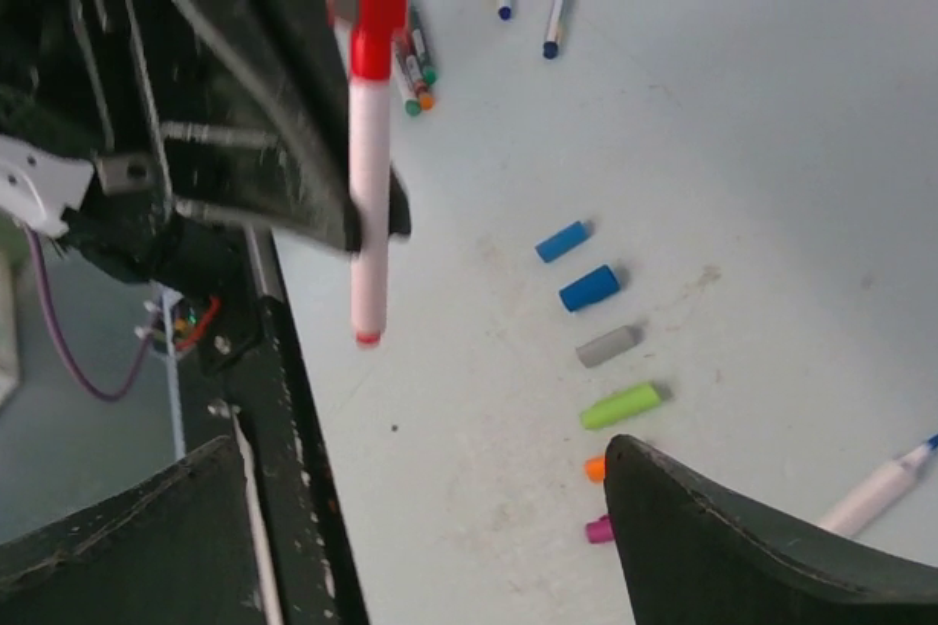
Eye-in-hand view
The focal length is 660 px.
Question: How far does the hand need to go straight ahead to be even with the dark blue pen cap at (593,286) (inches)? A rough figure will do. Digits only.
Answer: 7

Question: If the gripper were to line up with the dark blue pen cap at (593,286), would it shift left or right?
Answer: right

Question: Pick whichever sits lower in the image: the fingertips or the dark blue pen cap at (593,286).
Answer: the fingertips

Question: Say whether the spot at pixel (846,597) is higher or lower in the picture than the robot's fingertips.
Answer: lower

